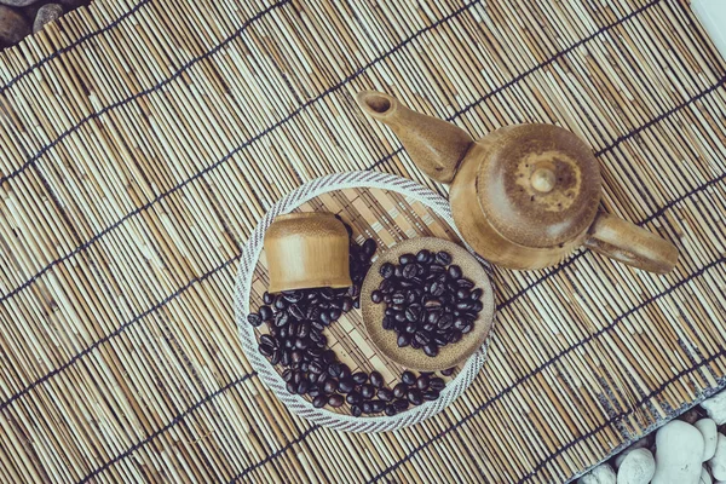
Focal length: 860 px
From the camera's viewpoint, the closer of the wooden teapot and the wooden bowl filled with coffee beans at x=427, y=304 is the wooden teapot.
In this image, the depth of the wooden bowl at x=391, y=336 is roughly 590 millimeters.
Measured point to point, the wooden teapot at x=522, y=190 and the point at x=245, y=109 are 242 millimeters apart.
